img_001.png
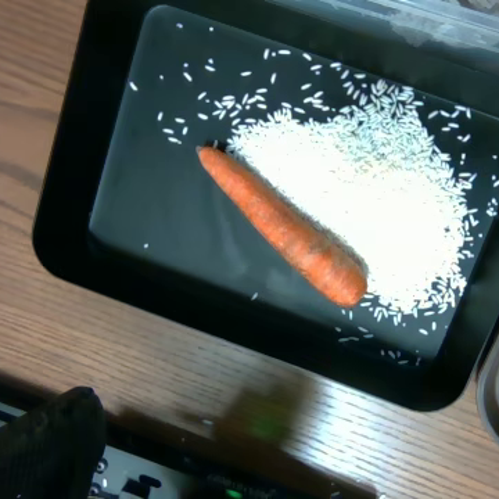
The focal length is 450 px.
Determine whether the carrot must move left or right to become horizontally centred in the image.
Left.

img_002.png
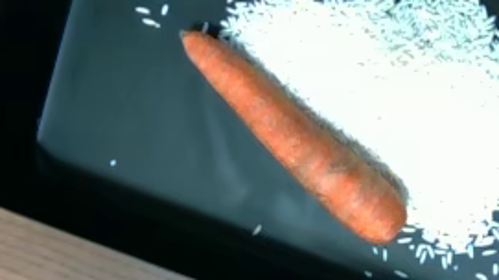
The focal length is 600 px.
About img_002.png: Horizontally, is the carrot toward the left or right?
Right.

